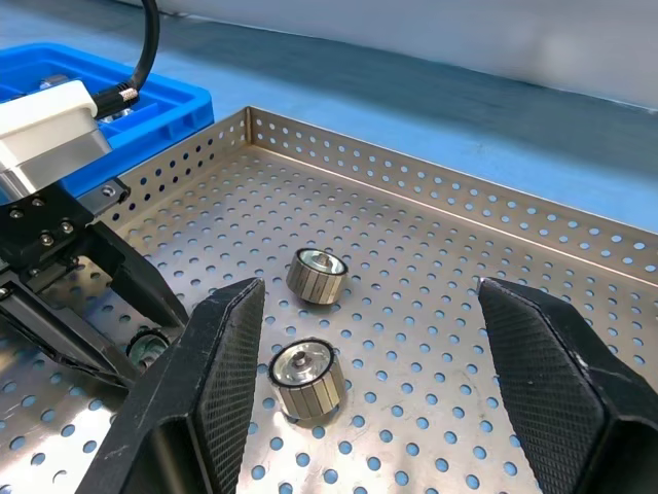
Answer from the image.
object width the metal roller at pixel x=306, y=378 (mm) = 33
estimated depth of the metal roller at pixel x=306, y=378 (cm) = 19.4
